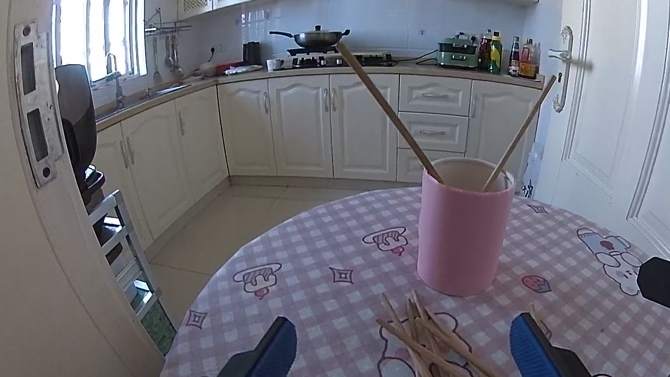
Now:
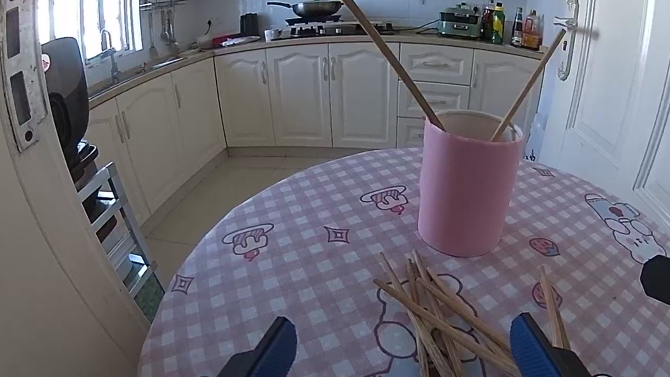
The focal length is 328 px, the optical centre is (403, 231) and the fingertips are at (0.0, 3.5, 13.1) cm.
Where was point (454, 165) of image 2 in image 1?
[449, 213]
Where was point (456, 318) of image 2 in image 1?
[452, 354]
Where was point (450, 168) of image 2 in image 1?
[447, 216]
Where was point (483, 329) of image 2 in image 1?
[477, 363]
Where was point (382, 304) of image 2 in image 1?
[384, 341]
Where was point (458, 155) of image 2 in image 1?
[454, 204]
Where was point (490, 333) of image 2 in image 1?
[483, 367]
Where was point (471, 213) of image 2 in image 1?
[466, 256]
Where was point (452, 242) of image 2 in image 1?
[448, 283]
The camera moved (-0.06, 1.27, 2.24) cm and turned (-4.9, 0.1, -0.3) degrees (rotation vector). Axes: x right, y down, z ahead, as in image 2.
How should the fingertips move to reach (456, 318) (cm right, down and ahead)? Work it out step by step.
Match in image 1: (452, 354)
Lens distortion: small
Corrected for the turn = (452, 354) rotated by (4.9, -0.1, 0.3) degrees = (450, 323)
Shift in x = 450 - 456 = -6 px, too small to triangulate
Depth: about 23.0 cm
Right of the camera: about 3.8 cm
Down from the camera: about 6.3 cm
From the fingertips = (right, down, depth) - fingertips = (3.8, 6.3, 23.0) - (0.0, 3.5, 13.1) = (3.8, 2.8, 9.9) cm
If I closed now, would that point be between the fingertips? no
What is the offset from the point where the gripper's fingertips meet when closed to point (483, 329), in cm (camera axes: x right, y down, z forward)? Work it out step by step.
Match in image 1: (477, 363)
Lens distortion: small
Corrected for the turn = (477, 363) rotated by (4.9, -0.1, 0.3) degrees = (474, 332)
Shift in x = 474 - 483 = -9 px, too small to triangulate
Depth: about 21.4 cm
Right of the camera: about 5.5 cm
Down from the camera: about 6.7 cm
From the fingertips = (right, down, depth) - fingertips = (5.5, 6.7, 21.4) - (0.0, 3.5, 13.1) = (5.5, 3.2, 8.3) cm
If I closed now, would that point be between the fingertips? no
